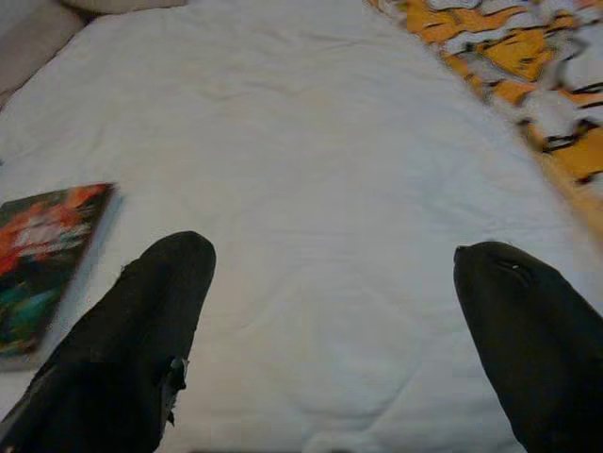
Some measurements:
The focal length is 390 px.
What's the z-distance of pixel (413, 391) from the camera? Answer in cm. 28.5 cm
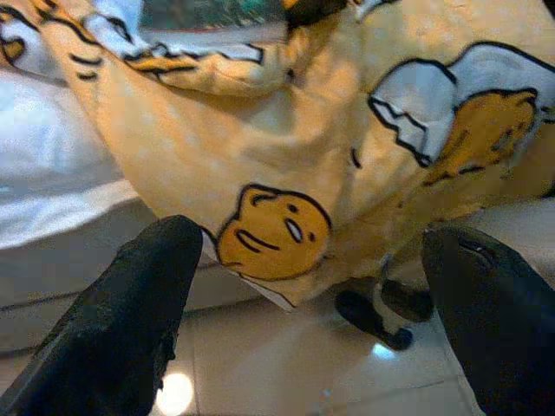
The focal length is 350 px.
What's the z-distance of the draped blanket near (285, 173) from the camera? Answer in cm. 35.1 cm
